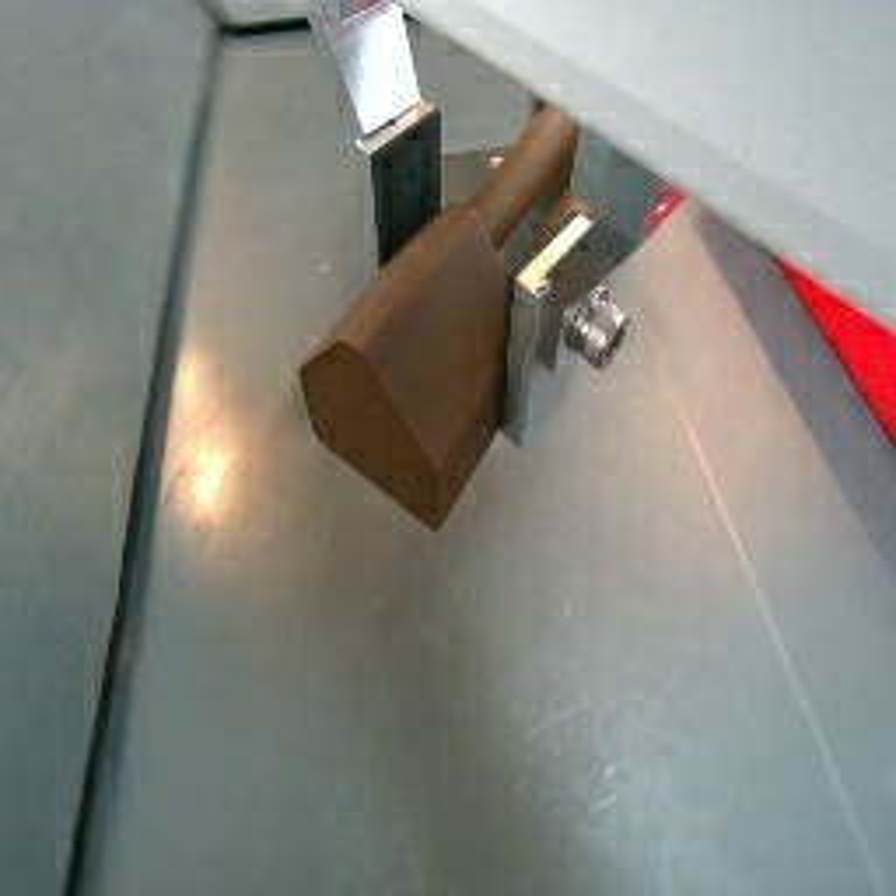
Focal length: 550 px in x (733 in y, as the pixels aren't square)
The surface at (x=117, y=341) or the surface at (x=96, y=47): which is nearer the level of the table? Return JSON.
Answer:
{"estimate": "surface at (x=117, y=341)"}
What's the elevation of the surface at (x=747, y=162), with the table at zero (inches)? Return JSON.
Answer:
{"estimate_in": 6.5}
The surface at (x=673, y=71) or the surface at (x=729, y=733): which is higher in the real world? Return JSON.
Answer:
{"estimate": "surface at (x=673, y=71)"}
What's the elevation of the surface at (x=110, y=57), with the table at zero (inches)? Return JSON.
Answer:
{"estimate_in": 1.8}
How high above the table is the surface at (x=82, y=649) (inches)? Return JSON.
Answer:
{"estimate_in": 0.6}
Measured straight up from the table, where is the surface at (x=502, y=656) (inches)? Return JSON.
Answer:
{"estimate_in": 0.0}
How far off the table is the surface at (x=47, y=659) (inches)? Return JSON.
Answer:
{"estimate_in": 0.9}
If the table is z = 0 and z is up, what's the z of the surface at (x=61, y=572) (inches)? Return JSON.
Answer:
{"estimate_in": 1.0}
